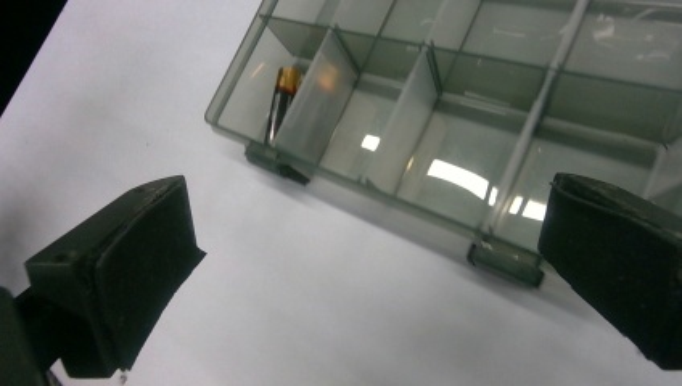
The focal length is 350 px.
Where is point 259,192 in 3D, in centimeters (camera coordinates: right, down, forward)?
(-4.8, 0.0, 20.7)

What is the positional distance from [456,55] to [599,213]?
0.091m

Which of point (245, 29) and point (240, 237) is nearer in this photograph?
point (240, 237)

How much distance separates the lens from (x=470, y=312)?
0.497 ft

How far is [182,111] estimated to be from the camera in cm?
25.0

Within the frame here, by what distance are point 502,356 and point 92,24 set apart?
0.414 m

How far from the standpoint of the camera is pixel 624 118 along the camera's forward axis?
0.132m

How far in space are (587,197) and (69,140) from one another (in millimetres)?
358

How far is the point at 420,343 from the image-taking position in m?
0.156

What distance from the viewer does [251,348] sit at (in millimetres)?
186

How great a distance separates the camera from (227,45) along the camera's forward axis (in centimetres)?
24.9

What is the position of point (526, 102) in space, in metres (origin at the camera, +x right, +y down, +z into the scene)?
(0.081, -0.039, 0.151)

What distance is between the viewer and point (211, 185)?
0.222 meters

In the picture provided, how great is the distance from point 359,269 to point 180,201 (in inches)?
4.34

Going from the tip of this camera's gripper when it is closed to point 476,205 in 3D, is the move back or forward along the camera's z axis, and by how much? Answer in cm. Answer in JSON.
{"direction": "forward", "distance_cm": 4.8}

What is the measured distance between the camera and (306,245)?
0.613 feet

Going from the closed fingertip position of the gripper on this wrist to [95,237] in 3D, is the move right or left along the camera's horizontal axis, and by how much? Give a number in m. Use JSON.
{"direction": "left", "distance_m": 0.051}

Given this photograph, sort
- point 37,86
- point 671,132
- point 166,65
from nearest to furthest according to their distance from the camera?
point 671,132, point 166,65, point 37,86

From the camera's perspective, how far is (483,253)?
0.412 feet

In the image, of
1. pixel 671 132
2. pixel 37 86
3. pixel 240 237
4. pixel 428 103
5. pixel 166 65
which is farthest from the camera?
pixel 37 86

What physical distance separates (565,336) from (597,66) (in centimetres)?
11.8

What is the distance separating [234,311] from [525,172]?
16.5 centimetres

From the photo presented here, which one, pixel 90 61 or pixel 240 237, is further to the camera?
pixel 90 61

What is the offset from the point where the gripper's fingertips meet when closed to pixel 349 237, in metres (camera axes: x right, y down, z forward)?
(-0.004, 0.016, 0.066)

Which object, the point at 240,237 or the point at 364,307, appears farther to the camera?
the point at 240,237

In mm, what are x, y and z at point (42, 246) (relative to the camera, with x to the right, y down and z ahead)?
(-233, 42, 271)

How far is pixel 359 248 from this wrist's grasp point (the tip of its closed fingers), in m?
0.067
